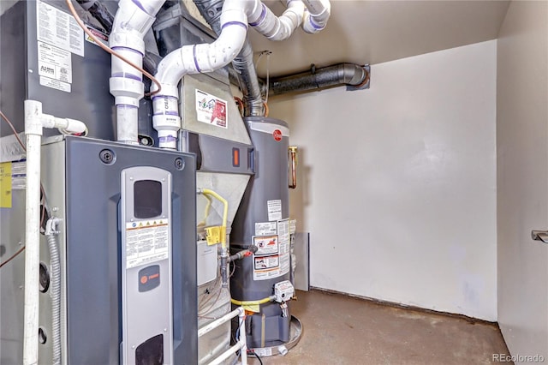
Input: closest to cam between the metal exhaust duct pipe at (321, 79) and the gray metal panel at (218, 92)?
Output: The gray metal panel.
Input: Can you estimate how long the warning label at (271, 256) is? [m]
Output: 0.386 m.
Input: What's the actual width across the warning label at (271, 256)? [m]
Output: 0.210 m.
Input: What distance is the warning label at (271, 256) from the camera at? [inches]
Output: 81.0 in.
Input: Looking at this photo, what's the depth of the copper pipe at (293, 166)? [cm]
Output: 251.3 cm.
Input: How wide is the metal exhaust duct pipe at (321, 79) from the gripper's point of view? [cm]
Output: 16.5 cm.
